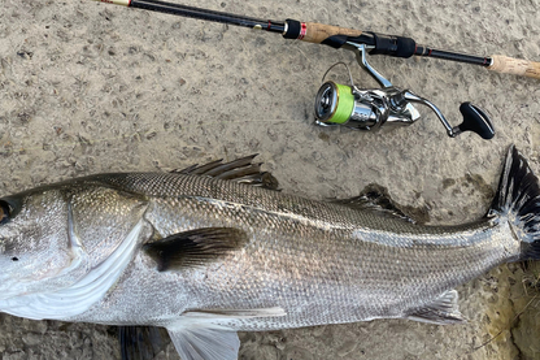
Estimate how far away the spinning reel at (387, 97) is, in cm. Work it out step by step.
Endpoints: (313, 105), (490, 120)
Real size ≈ 20.8 cm
Apparent size = sqrt((490 - 313)^2 + (120 - 105)^2) = 178 px
Focal length ≈ 510 px
Distance from the camera = focal length * real size / apparent size = 510 * 20.8 / 178 = 59.6 cm
